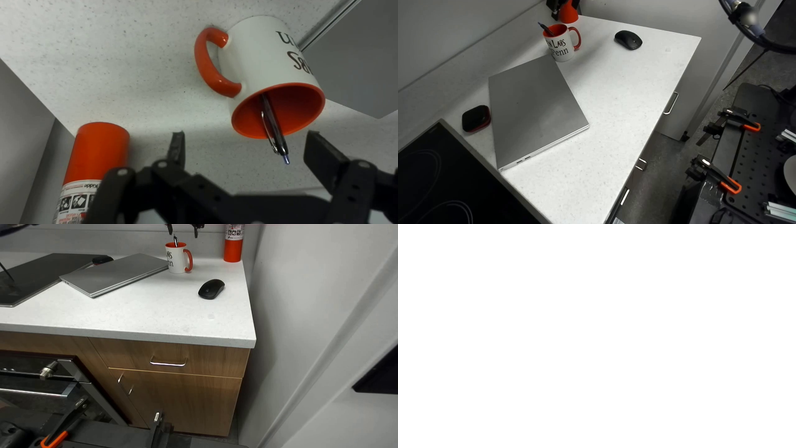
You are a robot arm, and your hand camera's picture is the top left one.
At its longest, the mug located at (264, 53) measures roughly 12.3 cm.
